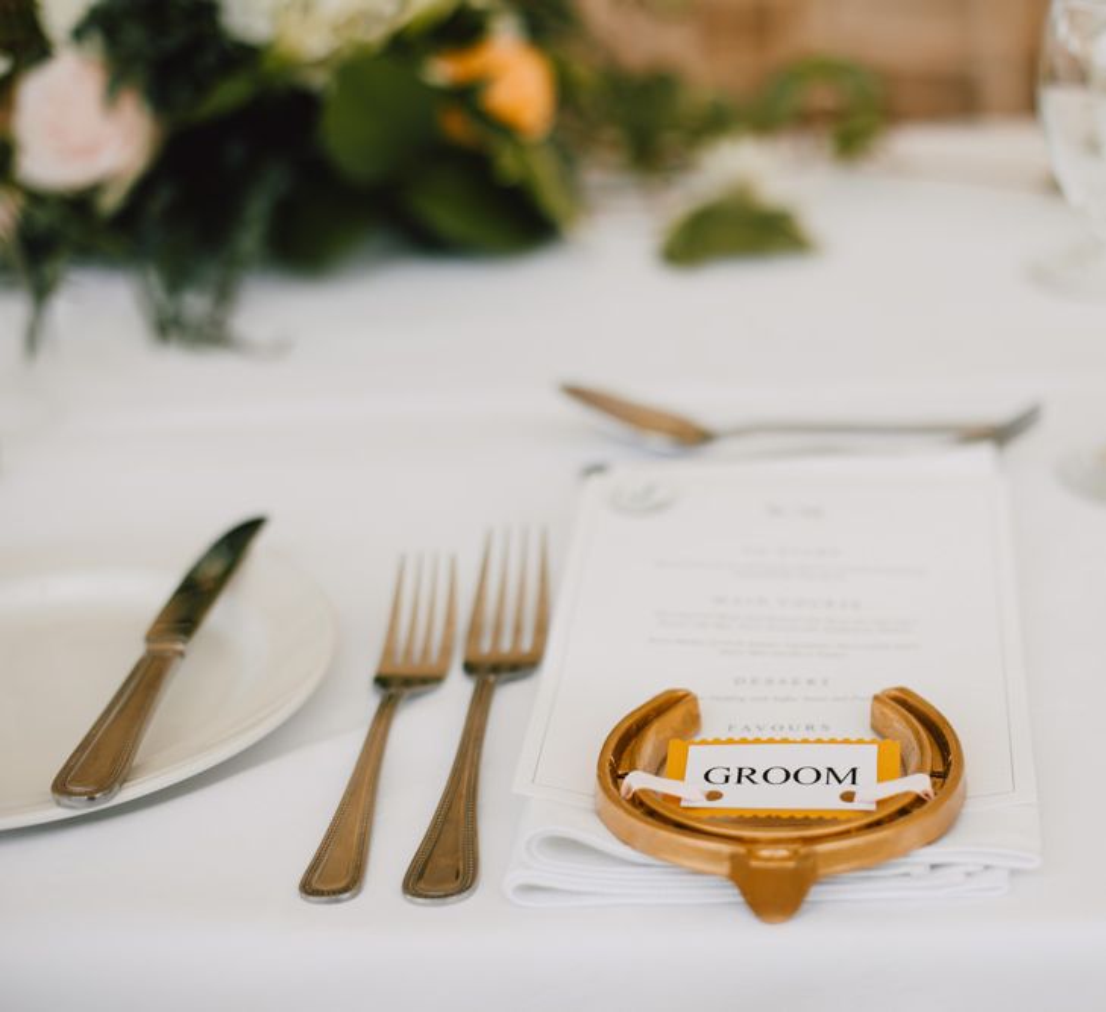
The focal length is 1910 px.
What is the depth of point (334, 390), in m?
0.95
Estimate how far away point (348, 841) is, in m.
0.59
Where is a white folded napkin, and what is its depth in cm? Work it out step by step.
Location: (631, 876)
Opposite edges: (509, 871), (1036, 862)
Size in pixels = sqrt((1036 - 509)**2 + (871 - 862)**2) = 527 px
Real size ~ 15.8 cm
Distance from the camera = focal length * real size / size in pixels = 1910 * 15.8 / 527 = 57.3 cm
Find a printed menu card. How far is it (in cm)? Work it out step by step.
Location: (791, 625)
Opposite edges: (549, 648), (1014, 607)
Size in pixels = sqrt((1014 - 549)**2 + (648 - 607)**2) = 467 px
Real size ~ 16.6 cm
Distance from the camera = focal length * real size / size in pixels = 1910 * 16.6 / 467 = 67.9 cm
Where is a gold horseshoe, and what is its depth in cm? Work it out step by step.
Location: (779, 841)
Opposite edges: (596, 807), (961, 801)
Size in pixels = sqrt((961 - 596)**2 + (807 - 801)**2) = 365 px
Real size ~ 10.6 cm
Distance from the camera = focal length * real size / size in pixels = 1910 * 10.6 / 365 = 55.5 cm
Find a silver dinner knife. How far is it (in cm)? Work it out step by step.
Location: (147, 678)
Opposite edges: (69, 806), (257, 518)
Size in pixels = sqrt((257 - 69)**2 + (806 - 518)**2) = 344 px
Real size ~ 11.6 cm
Distance from the camera = focal length * real size / size in pixels = 1910 * 11.6 / 344 = 64.4 cm
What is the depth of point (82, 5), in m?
0.95
